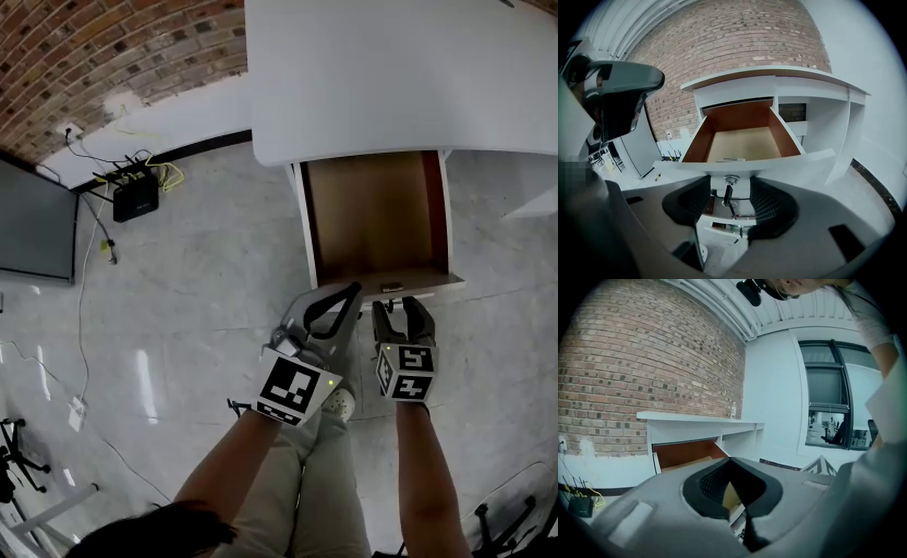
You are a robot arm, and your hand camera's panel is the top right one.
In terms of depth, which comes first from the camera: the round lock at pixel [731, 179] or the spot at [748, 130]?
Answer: The round lock at pixel [731, 179].
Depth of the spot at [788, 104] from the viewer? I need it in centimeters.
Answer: 70.5 centimeters.
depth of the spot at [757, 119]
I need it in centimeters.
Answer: 35.0 centimeters.
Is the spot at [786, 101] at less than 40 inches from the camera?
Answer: Yes.
